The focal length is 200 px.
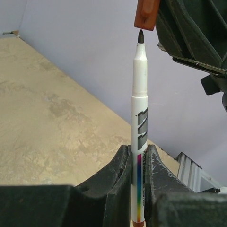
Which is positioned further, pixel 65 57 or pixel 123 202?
pixel 65 57

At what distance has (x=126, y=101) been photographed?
72.4 cm

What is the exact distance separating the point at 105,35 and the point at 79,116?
26.9 cm

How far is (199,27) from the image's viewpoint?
0.413 feet

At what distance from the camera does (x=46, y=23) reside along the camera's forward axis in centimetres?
73.8

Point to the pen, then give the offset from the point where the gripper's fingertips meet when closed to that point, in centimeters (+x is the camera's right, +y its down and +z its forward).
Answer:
(140, 108), offset (-0.5, -2.8, -3.0)

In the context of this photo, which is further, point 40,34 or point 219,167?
point 40,34

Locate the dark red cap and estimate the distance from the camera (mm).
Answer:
(146, 14), 101 mm

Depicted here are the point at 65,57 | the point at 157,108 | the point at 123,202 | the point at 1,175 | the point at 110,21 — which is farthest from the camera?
the point at 65,57

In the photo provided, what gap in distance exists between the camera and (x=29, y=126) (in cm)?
51.2

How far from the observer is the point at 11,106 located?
1.732ft

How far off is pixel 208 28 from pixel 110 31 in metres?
0.56

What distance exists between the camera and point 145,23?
0.10 m

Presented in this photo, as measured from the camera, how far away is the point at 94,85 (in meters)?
0.75

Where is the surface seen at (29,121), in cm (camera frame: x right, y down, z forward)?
(-19.3, 2.0, 52.1)

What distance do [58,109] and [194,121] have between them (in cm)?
42.3

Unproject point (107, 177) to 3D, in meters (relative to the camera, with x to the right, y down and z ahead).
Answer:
(-0.002, 0.027, 0.087)

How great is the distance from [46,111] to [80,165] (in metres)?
0.18

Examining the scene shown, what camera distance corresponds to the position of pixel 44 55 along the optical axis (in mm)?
787
